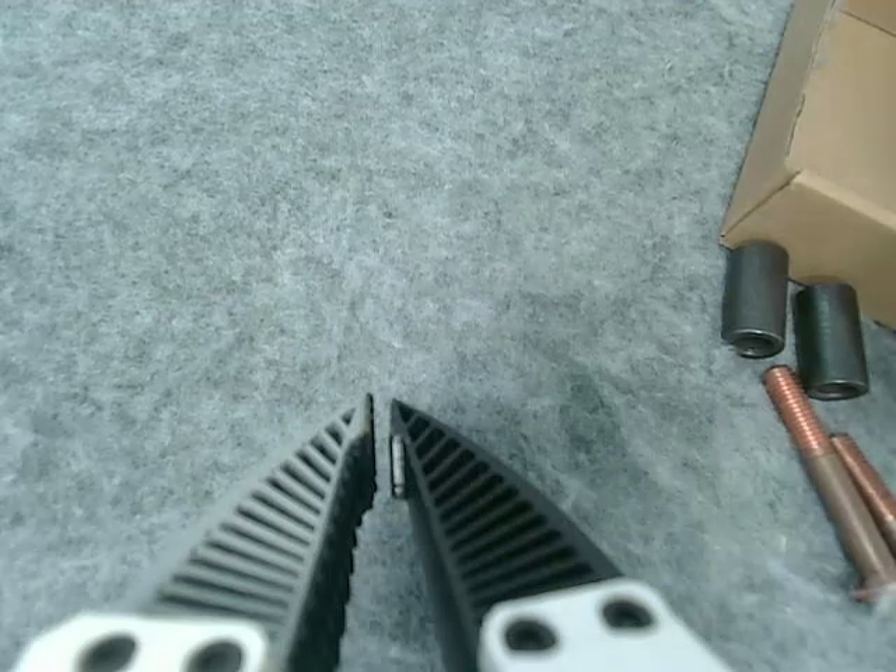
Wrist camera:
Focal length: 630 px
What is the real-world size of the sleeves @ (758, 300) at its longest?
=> approximately 0.038 m
